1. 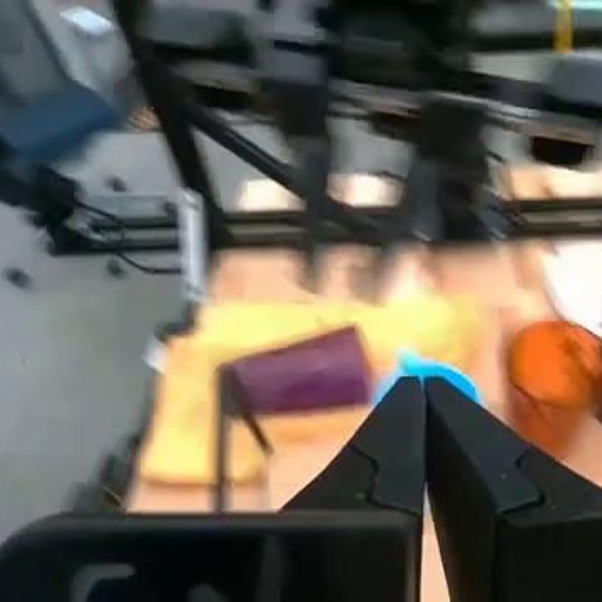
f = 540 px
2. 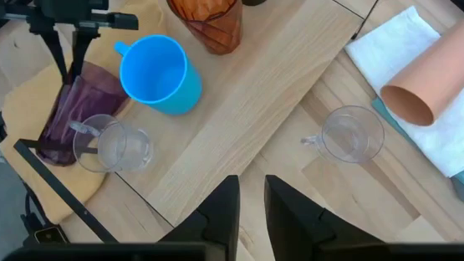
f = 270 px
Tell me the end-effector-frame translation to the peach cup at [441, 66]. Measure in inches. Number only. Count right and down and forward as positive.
+9.9, -0.9, +9.7
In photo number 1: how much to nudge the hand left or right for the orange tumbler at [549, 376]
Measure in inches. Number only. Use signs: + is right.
+5.1
